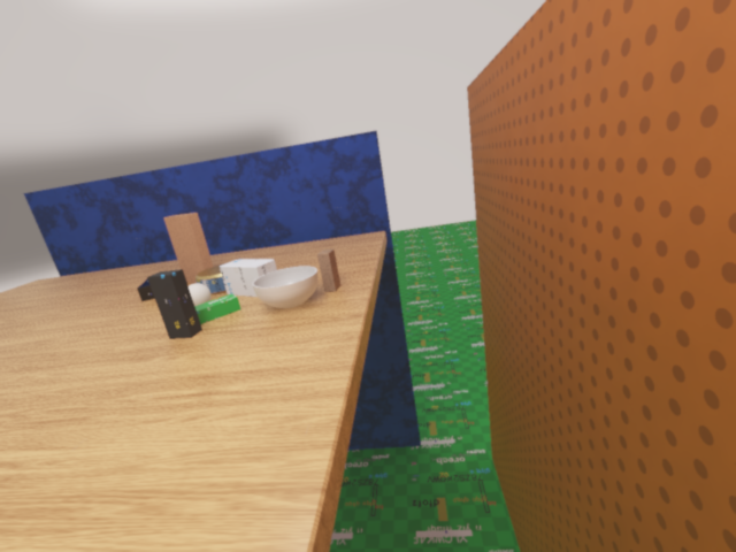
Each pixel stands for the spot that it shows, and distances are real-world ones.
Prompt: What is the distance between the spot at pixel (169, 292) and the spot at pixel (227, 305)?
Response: 8.9 centimeters.

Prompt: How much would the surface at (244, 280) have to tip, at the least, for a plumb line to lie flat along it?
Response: 0 deg.

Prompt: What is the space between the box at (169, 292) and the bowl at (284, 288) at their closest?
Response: 7.6 centimeters.

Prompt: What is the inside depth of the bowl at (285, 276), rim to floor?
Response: 3.4 centimeters.

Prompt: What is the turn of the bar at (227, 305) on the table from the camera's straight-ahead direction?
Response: 54 deg.

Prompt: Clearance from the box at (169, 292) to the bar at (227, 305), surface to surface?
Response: 0.7 centimeters.

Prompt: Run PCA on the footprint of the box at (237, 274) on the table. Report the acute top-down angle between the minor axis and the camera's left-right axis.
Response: 57 deg.

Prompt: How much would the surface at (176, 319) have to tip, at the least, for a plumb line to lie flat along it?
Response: 0 deg.

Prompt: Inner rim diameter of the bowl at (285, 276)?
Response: 8.8 centimeters.

